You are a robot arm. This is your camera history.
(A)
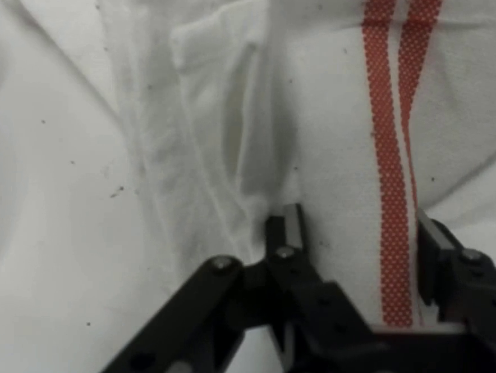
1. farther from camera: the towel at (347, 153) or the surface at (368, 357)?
The towel at (347, 153).
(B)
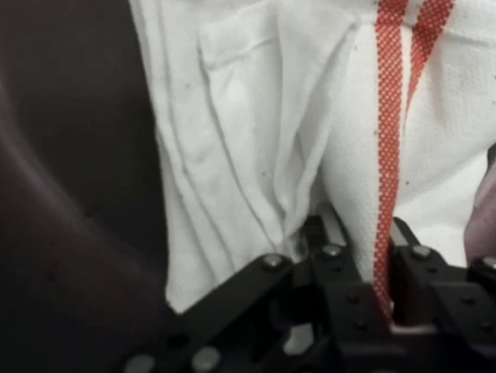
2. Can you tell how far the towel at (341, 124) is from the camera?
13.4 cm.
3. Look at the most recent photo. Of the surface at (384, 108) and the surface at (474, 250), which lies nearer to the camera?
The surface at (384, 108).
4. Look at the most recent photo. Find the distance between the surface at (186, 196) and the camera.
15.5 cm.
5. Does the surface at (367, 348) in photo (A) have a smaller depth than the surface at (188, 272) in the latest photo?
Yes.
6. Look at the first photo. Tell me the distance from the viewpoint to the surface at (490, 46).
15.0 cm.
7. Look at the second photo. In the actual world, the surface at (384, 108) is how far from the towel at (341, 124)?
1.5 cm.
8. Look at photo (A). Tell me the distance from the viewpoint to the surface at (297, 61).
15.3 cm.
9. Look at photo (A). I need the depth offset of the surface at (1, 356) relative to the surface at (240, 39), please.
4.8 cm.
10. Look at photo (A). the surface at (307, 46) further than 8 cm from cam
Yes.
